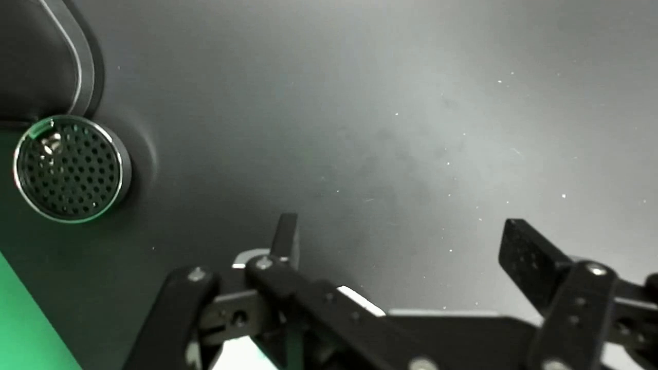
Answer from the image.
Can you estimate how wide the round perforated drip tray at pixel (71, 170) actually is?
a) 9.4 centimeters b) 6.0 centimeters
a)
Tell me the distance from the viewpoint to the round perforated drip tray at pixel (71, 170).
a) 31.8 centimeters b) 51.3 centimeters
a)
